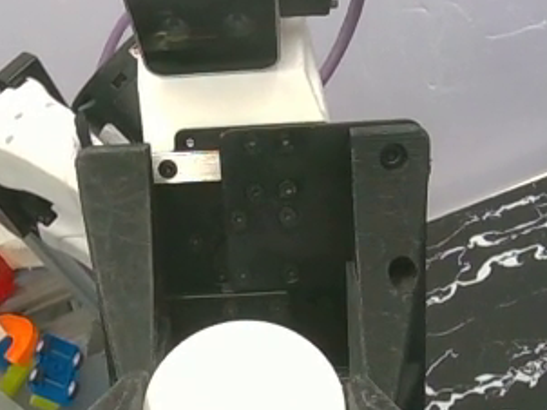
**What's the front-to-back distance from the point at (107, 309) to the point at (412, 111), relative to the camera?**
593 mm.

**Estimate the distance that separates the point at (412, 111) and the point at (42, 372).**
531 mm.

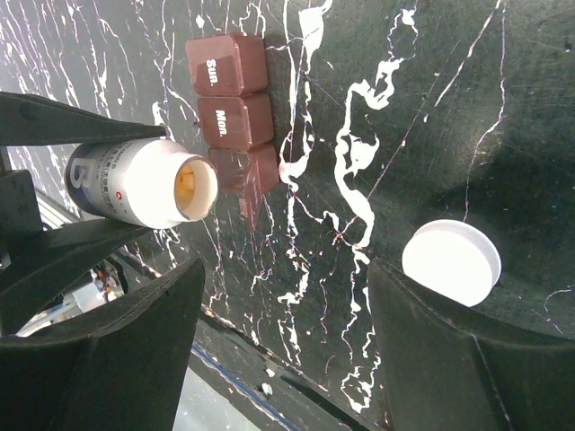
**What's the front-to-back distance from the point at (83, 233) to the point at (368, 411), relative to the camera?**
51 mm.

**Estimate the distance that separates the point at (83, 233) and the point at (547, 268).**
232 mm.

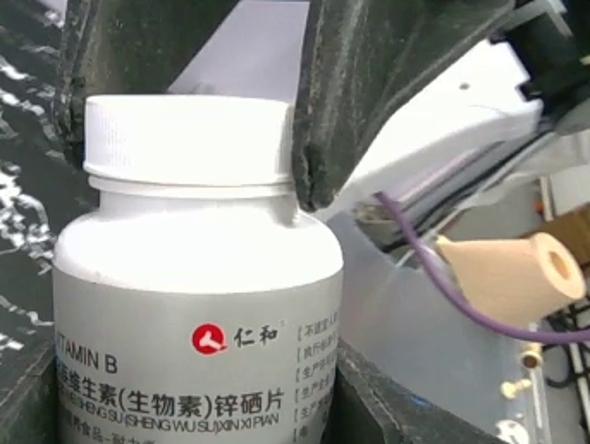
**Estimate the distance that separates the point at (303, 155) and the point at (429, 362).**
725 mm.

